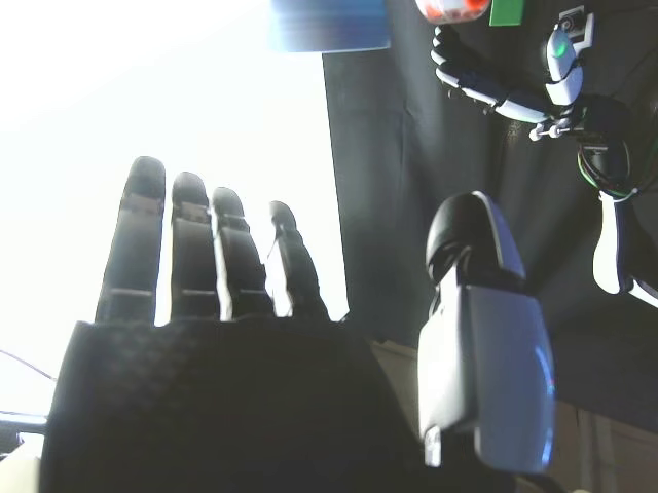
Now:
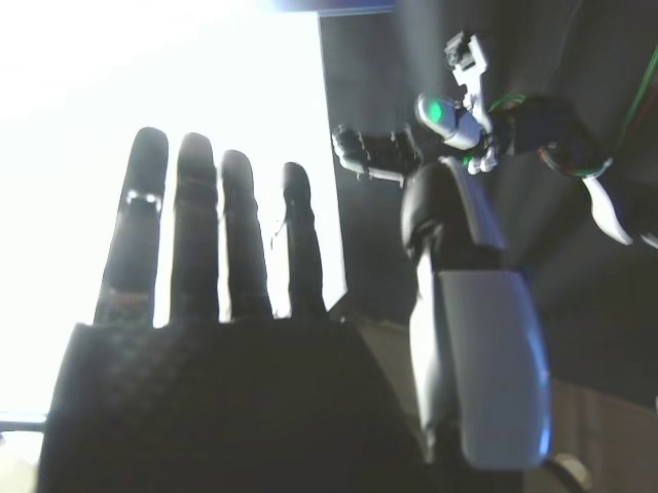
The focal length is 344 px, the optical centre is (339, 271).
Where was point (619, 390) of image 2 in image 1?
[623, 412]
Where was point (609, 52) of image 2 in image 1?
[594, 83]
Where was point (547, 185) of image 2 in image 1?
[542, 207]
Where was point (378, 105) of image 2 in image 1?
[379, 132]
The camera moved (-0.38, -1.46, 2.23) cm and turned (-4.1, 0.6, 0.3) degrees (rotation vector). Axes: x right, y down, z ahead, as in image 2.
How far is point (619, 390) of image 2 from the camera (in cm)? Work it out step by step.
Match in image 1: (623, 412)
Lens distortion: too large to triangulate
Depth ≈ 91.1 cm
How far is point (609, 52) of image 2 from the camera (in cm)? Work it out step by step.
Match in image 1: (594, 83)
Lens distortion: too large to triangulate
Depth ≈ 58.3 cm
